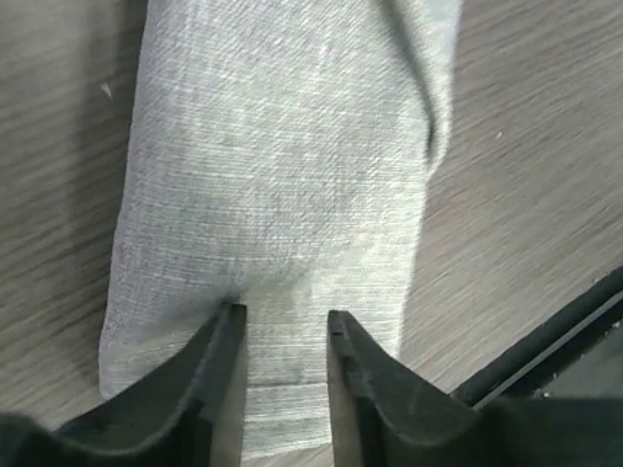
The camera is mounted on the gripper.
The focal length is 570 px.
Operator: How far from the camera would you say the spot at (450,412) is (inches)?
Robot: 3.1
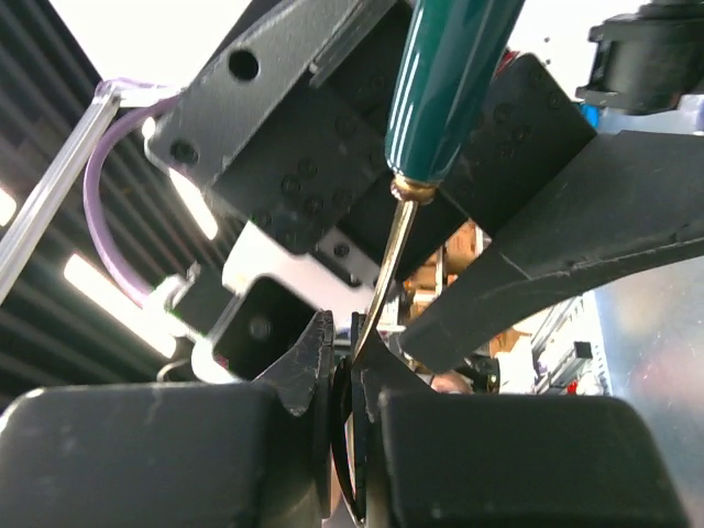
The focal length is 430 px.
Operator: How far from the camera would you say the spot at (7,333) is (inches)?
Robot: 100.9
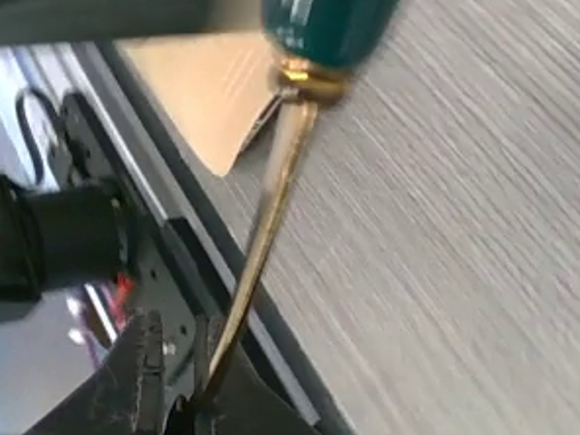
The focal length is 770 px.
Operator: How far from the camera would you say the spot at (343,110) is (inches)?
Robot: 12.6
